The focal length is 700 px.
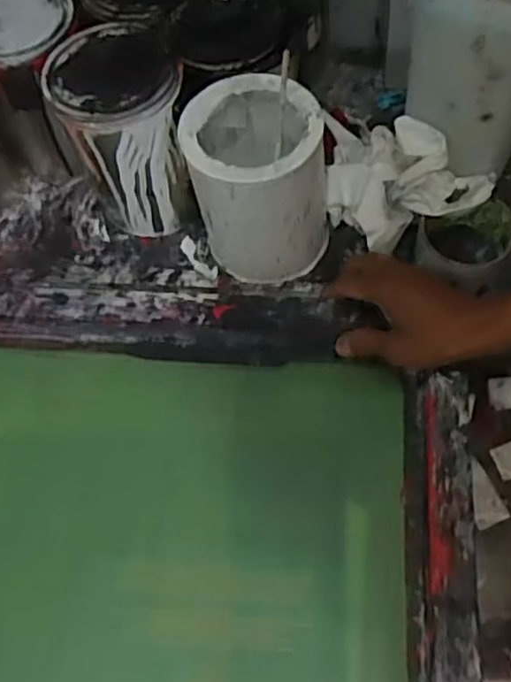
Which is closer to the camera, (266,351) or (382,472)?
(382,472)

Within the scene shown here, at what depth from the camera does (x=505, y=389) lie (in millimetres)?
559

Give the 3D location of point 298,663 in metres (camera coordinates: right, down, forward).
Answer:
(0.031, 0.222, 0.490)

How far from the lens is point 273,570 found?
20.55 inches

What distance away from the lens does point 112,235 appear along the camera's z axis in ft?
2.214

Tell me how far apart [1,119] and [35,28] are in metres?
0.083

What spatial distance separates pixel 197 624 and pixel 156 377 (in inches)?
7.59

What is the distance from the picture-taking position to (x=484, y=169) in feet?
1.979

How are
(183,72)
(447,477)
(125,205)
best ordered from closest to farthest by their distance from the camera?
1. (447,477)
2. (183,72)
3. (125,205)

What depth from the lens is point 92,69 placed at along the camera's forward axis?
560 mm

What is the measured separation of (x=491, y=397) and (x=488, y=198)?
17.5 centimetres

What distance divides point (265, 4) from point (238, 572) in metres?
0.456

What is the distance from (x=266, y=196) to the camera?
524 millimetres

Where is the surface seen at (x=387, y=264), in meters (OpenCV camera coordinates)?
(0.107, -0.062, 0.554)

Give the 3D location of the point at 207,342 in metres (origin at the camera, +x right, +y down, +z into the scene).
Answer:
(-0.039, 0.001, 0.605)

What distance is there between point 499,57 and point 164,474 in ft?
1.333

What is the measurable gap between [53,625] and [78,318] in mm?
238

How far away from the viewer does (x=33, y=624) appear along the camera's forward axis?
1.672 ft

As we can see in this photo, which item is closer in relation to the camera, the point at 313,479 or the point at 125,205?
the point at 313,479

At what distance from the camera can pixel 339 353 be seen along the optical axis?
1.901ft

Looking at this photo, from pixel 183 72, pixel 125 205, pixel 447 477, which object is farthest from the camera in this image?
pixel 125 205

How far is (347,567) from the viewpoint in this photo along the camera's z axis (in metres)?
0.514

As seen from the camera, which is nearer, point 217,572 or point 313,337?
point 217,572
